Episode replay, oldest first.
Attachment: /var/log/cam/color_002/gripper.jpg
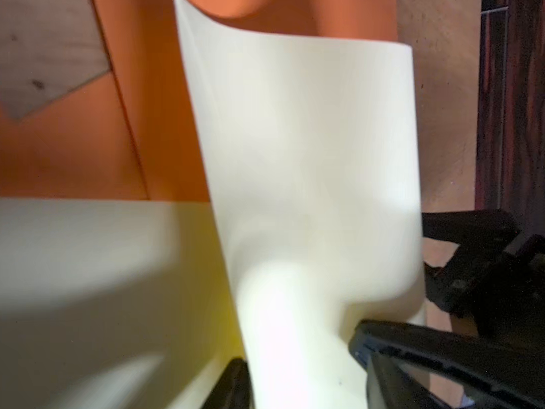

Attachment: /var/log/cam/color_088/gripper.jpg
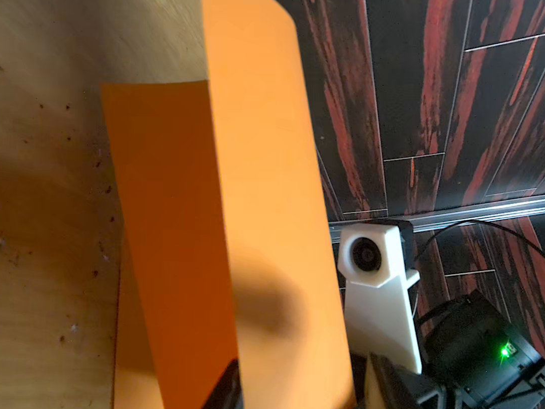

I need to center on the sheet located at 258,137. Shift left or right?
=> Left
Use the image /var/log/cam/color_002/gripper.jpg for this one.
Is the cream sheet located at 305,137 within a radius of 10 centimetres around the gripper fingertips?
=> Yes
